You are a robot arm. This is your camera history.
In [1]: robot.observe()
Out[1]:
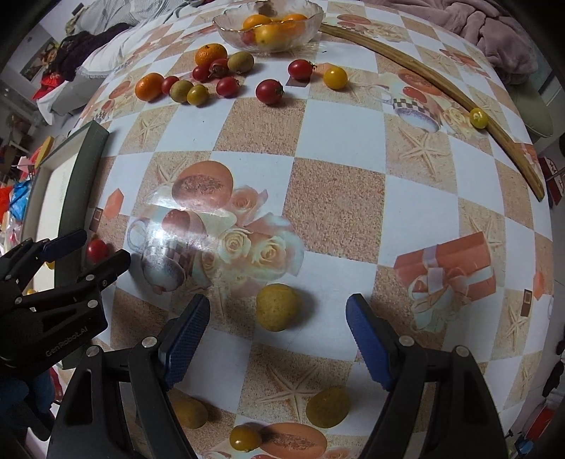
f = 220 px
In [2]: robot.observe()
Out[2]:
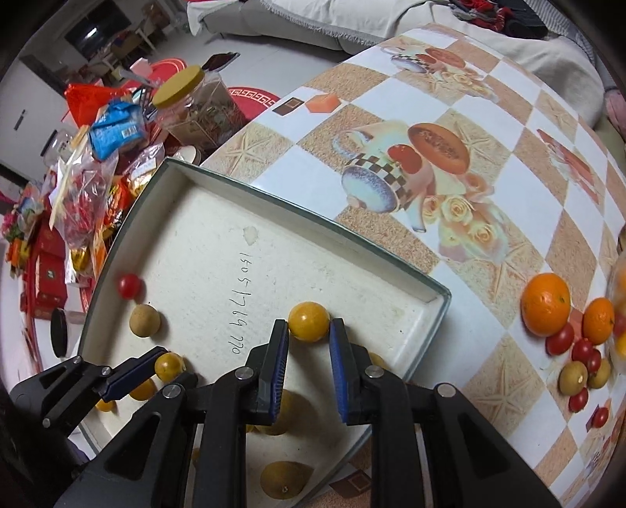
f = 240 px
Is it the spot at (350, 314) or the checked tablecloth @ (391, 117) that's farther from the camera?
The checked tablecloth @ (391, 117)
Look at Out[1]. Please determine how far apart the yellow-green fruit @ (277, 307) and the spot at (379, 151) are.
Around 129 millimeters
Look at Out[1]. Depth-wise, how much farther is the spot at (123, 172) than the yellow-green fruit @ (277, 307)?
Around 64 millimeters
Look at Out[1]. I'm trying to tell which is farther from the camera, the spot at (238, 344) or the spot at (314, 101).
The spot at (314, 101)
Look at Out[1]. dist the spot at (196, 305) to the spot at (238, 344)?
Around 46 millimeters
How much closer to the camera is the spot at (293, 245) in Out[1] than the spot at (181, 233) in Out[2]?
32 millimeters
